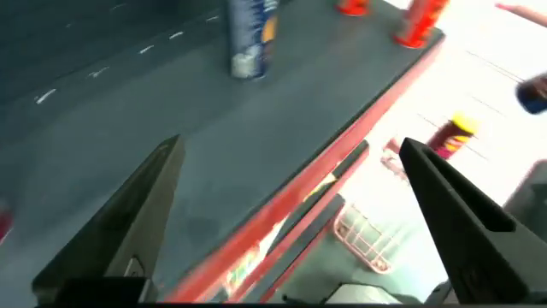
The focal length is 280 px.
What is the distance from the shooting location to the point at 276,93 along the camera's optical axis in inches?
17.10

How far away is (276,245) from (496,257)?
26.42 inches

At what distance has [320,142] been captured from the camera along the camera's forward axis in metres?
0.386

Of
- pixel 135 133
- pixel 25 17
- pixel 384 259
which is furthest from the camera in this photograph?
pixel 384 259

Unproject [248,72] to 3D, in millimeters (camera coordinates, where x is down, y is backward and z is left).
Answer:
(-135, -421, 37)

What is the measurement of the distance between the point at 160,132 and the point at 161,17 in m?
0.168

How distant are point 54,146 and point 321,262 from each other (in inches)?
40.31

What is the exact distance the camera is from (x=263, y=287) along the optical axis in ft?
3.269

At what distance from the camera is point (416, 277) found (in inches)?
47.00

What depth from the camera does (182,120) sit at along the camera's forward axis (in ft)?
1.287

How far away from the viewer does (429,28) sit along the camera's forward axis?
508mm

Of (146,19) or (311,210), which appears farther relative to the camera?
(311,210)

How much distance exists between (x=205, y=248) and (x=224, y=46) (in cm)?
34.8

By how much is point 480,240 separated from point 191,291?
27.0cm

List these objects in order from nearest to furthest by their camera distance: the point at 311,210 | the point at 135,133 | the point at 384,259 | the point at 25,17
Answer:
1. the point at 25,17
2. the point at 135,133
3. the point at 311,210
4. the point at 384,259

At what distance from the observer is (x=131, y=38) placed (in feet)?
1.251

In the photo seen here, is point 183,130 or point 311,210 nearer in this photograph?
point 183,130

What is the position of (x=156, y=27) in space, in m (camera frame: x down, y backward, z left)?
(-0.193, -0.399, 0.167)

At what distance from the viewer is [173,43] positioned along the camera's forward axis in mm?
432

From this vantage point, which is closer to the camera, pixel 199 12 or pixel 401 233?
pixel 199 12

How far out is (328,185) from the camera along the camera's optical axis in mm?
808

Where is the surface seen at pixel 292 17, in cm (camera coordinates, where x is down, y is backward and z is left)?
(-29.3, -56.4, -4.1)

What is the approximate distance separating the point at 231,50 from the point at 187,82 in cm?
8.5
